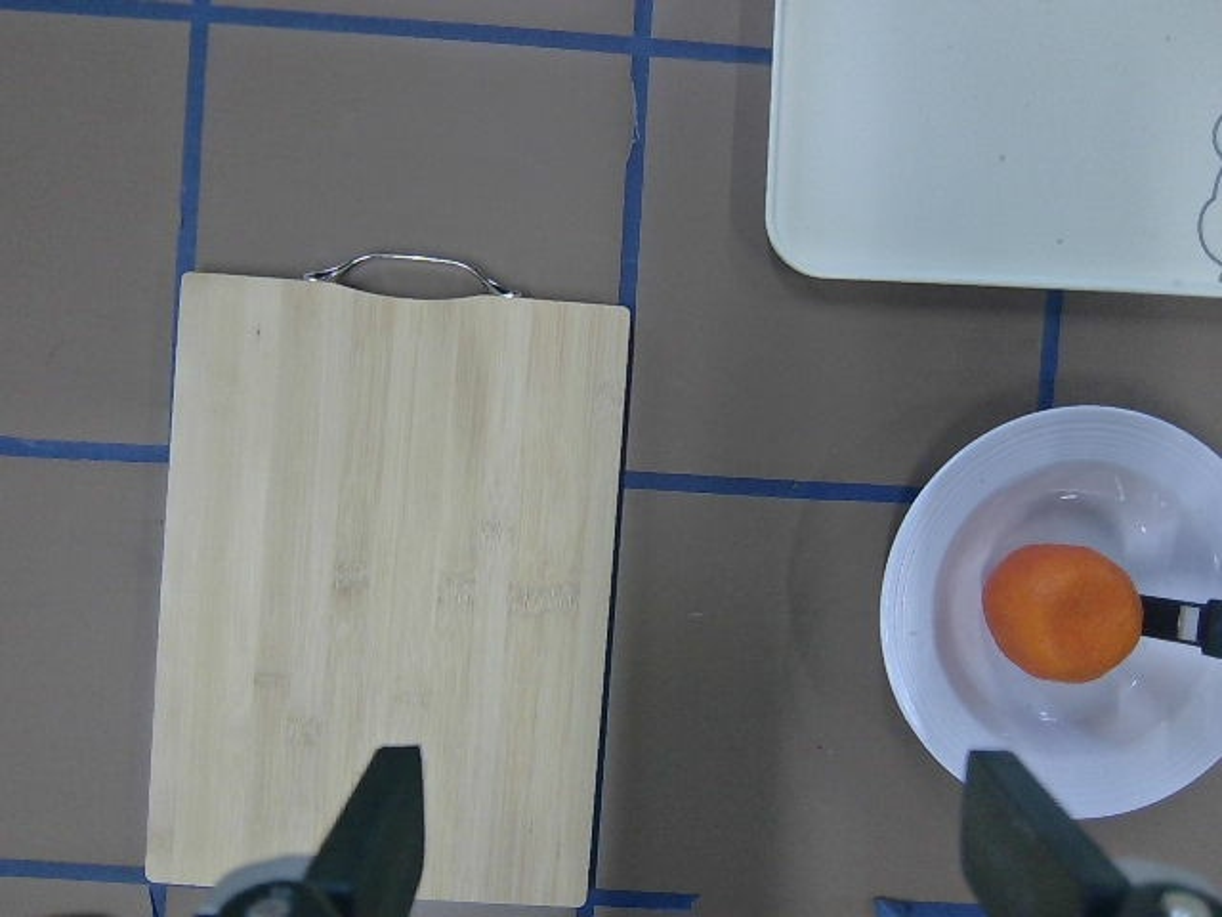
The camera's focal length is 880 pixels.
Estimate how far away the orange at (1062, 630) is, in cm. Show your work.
Physical span ≈ 6.9 cm
Endpoints: (1062, 545), (1062, 681)
Apparent span = 681 - 545 = 136 px
Depth = focal length × physical span / apparent span = 880 × 6.9 / 136 = 44.6 cm
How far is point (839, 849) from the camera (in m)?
0.512
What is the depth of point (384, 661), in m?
0.493
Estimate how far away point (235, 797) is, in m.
0.494
